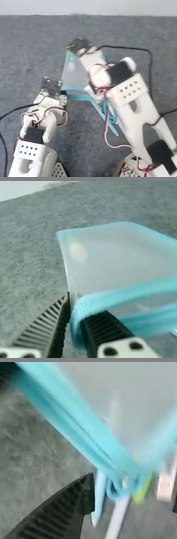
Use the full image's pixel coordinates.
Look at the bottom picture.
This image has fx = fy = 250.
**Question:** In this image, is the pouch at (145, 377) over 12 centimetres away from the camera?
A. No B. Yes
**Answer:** B.

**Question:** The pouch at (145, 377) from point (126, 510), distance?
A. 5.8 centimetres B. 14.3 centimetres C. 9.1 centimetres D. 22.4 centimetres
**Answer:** B.

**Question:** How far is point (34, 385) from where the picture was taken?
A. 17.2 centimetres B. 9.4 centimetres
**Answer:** A.

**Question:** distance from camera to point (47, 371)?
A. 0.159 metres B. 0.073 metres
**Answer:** A.

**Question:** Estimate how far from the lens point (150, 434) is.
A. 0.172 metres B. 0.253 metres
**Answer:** B.

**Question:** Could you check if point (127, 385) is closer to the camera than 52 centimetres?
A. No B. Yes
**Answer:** B.

